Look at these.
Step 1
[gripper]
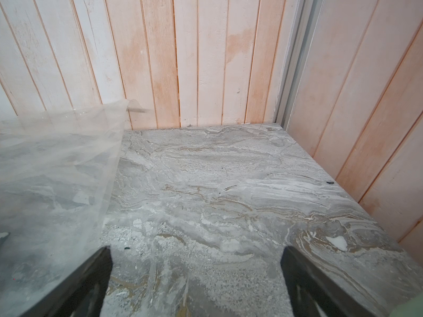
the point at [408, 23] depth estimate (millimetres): 257
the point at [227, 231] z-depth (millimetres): 235
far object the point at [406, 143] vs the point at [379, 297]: point at [406, 143]
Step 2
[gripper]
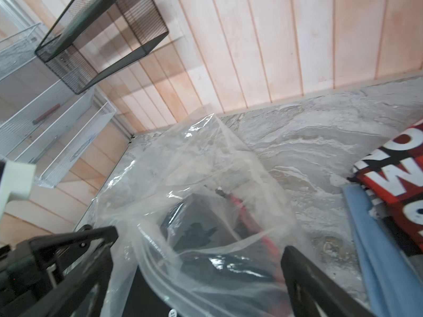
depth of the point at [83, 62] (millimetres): 531
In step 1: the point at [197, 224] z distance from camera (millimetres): 240
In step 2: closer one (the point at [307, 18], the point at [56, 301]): point at [56, 301]
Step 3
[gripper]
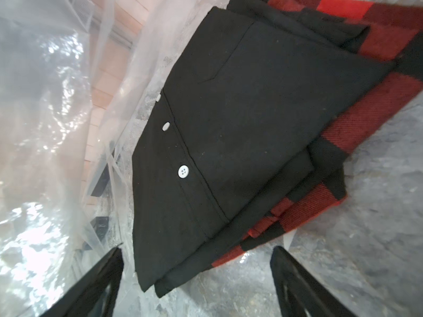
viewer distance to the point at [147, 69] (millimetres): 463
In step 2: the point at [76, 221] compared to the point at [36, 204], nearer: point at [36, 204]
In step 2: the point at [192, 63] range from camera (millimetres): 495
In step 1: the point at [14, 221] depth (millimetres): 232
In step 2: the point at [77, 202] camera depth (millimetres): 614
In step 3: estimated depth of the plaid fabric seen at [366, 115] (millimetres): 110
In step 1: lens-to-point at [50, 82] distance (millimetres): 410
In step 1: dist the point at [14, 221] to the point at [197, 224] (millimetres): 263
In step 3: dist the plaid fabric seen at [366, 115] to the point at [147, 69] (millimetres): 484
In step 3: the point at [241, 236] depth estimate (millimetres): 139
